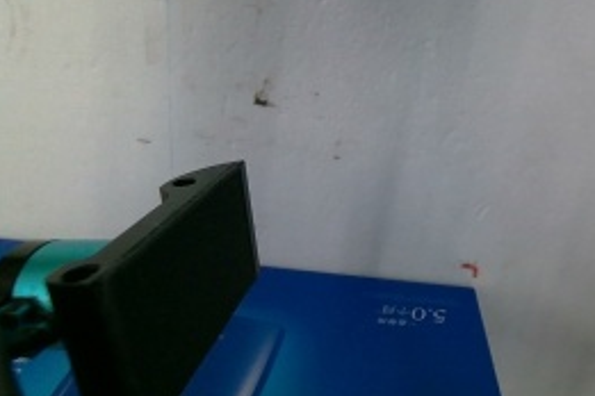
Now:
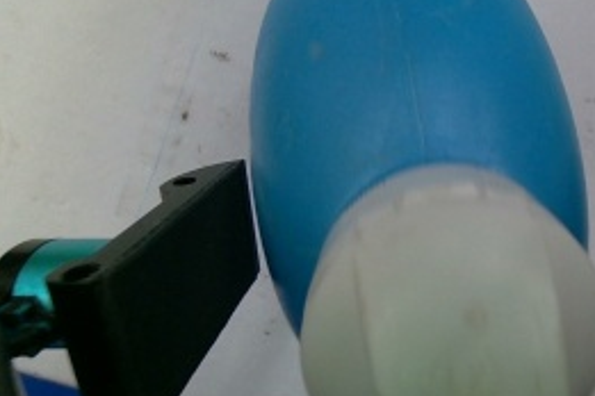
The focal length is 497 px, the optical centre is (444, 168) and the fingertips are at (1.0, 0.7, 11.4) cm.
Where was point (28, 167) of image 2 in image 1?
[48, 32]
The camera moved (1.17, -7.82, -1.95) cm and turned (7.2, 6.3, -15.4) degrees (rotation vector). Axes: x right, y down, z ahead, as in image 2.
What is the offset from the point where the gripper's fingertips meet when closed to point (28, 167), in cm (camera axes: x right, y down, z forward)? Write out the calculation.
Same point in image 1: (48, 32)
Lens distortion: small
Corrected for the turn = (48, 32) rotated by (-7.2, -6.3, 15.4) degrees = (17, -25)
Parallax in y = -25 - 167 = -192 px
Pixels from centre = -25 - 168 = -193 px
Depth = (focal length * move down - pixels from centre * move ahead) / parallax = (497 * (-7.82) - (-193) * (-1.95)) / (-192) = (-3886.54 - 376.35) / (-192) = -4262.89 / (-192) = 22.2 cm
Right of the camera ~ -18.8 cm
Down from the camera ~ -0.1 cm
Offset = (right, down, depth) - fingertips = (-18.8, -0.1, 22.2) - (1.0, 0.7, 11.4) = (-19.8, -0.8, 10.8) cm
Would the fingertips close on that exact spot? no
